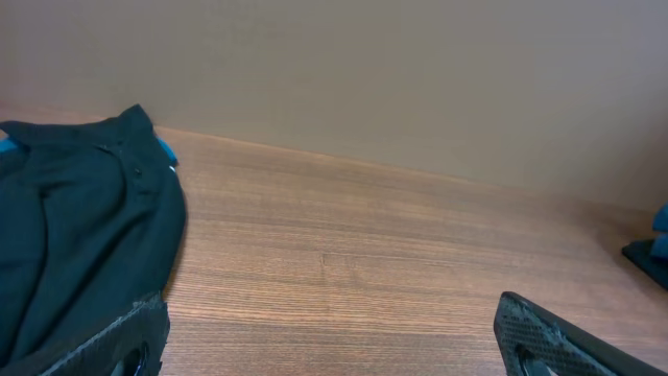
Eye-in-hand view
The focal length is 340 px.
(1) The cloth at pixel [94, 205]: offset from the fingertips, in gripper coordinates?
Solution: Left: 9.1 inches, down: 3.4 inches, forward: 8.4 inches.
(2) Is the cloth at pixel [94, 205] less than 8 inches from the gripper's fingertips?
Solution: No.
